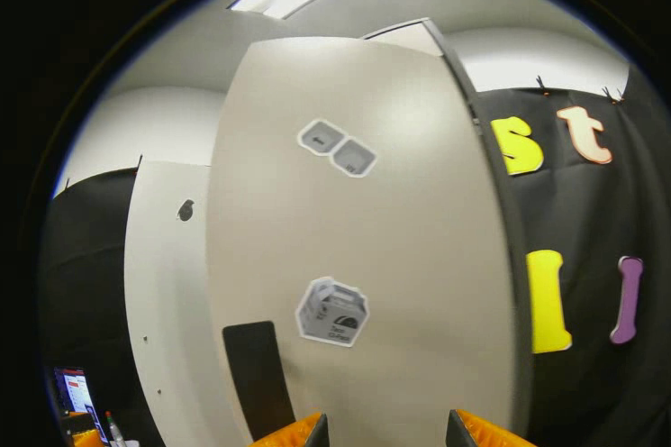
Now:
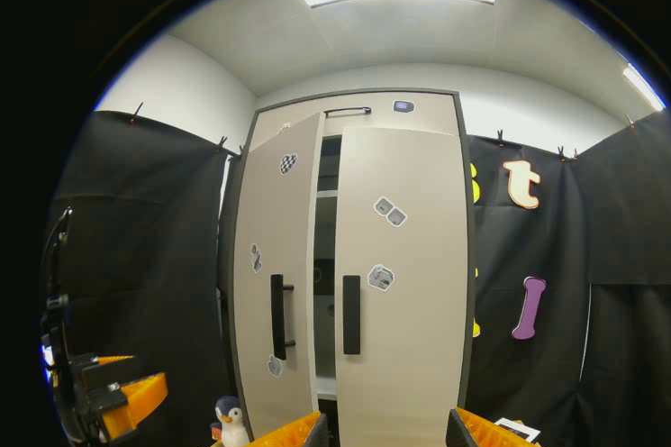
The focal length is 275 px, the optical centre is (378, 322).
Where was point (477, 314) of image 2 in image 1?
[565, 314]
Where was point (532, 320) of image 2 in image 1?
[632, 316]
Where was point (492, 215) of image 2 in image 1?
[564, 180]
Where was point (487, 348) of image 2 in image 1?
[581, 359]
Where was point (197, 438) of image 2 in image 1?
hidden
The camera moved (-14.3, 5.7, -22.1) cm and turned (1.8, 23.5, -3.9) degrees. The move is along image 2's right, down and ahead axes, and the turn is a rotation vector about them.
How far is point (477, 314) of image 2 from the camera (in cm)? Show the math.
In image 1: (565, 314)
Lens distortion: too large to triangulate
Estimated depth ≈ 102.1 cm
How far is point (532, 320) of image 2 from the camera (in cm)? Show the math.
In image 1: (632, 316)
Lens distortion: too large to triangulate
Estimated depth ≈ 100.4 cm
